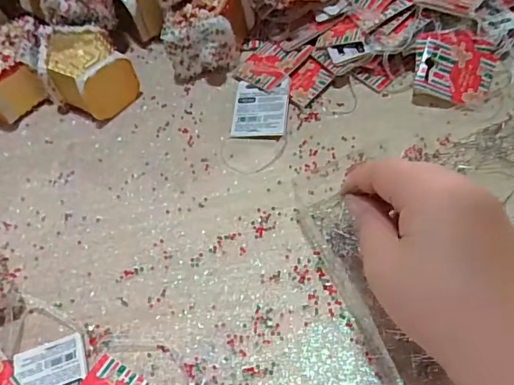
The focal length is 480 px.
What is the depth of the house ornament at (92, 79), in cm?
40.0
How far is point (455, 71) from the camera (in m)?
0.377
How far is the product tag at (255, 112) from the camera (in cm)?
39.1
